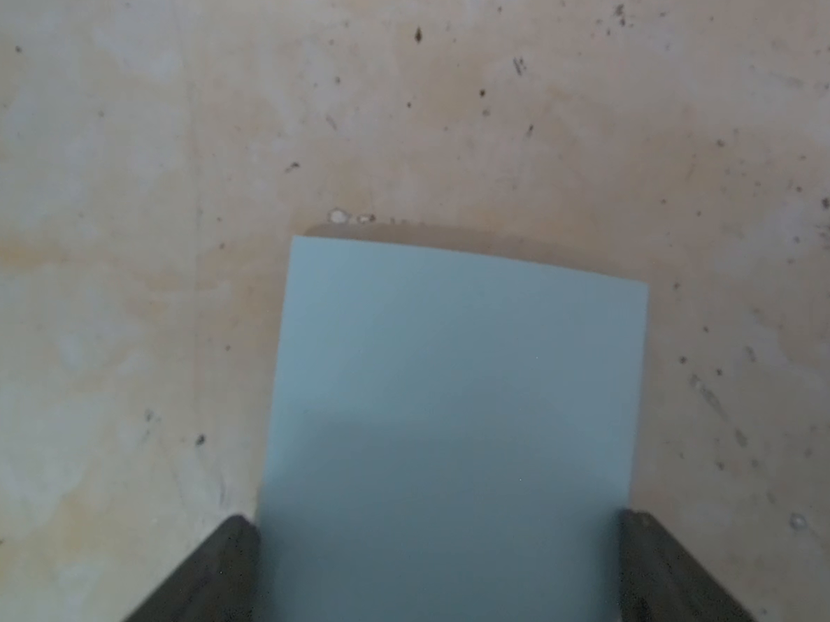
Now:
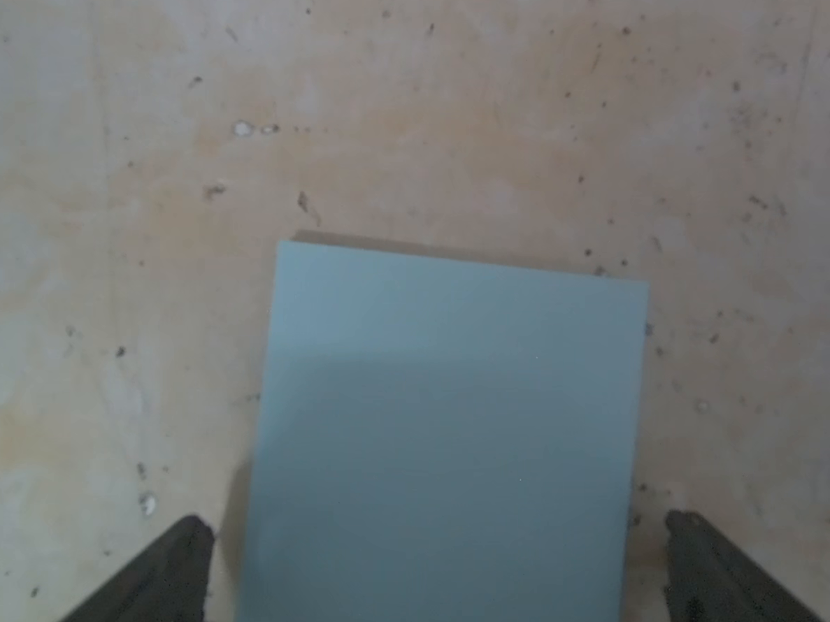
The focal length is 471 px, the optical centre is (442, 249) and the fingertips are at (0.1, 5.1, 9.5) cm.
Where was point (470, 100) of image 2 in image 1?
[567, 202]
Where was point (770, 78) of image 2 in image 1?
out of view
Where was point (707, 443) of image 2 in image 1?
[803, 561]
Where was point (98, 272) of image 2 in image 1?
[181, 354]
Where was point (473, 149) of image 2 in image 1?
[569, 250]
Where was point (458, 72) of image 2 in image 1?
[556, 173]
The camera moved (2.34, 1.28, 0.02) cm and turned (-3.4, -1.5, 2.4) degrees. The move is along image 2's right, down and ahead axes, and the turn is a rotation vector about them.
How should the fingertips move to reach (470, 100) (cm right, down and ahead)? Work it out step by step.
Same point in image 1: (567, 202)
Lens distortion: small
Corrected for the turn = (567, 202) rotated by (3.4, 1.5, -2.4) degrees = (579, 168)
Disparity in x = 579 − 470 = 109 px
Pixels from centre = 579 − 442 = 137 px
Depth = (focal length × move right − pixels from centre × move ahead) / disparity = (471 × 2.34 − 137 × 0.02) / 109 = (1102.14 − 2.74) / 109 = 1099.4 / 109 = 10.1 cm
Right of the camera ≈ 0.6 cm
Down from the camera ≈ -3.0 cm
From the fingertips = (right, down, depth) − fingertips = (0.6, -3.0, 10.1) − (0.1, 5.1, 9.5) = (0.5, -8.1, 0.6) cm
Between the fingers? no
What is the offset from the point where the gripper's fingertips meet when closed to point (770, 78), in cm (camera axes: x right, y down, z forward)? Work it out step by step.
Same point in image 1: out of view, so can't triangulate
Depth by eye ≈ 9.8 cm
Right of the camera ≈ 6.8 cm
Down from the camera ≈ -3.3 cm
From the fingertips = (right, down, depth) − fingertips = (6.8, -3.3, 9.8) − (0.1, 5.1, 9.5) = (6.7, -8.4, 0.3) cm
Between the fingers? no
